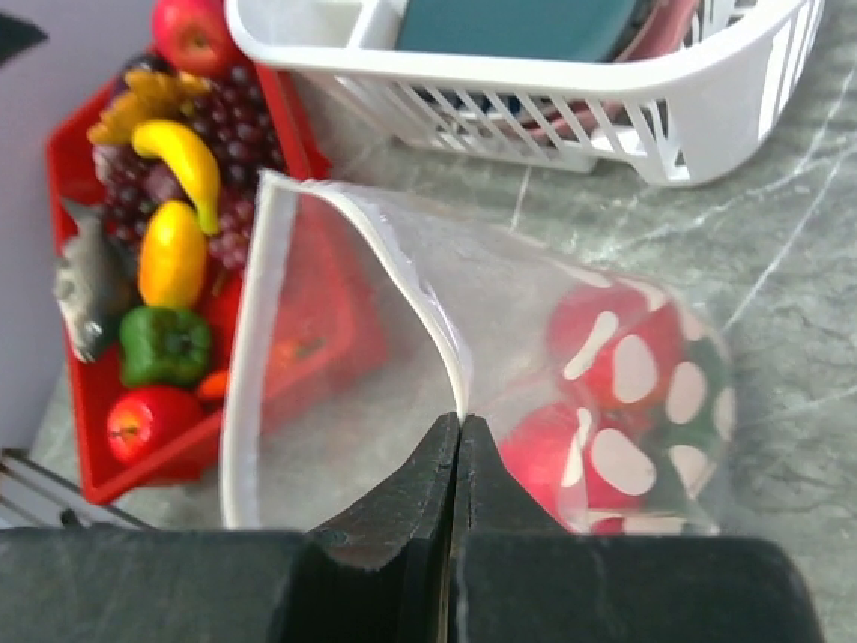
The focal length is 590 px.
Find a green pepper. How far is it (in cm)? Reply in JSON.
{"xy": [164, 341], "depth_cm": 51.8}
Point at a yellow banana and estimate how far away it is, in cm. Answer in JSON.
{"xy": [167, 141], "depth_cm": 52.7}
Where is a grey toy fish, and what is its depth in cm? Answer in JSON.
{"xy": [95, 293], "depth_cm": 53.0}
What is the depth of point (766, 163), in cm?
40.0
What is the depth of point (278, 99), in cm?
50.1
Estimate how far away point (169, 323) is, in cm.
52.6
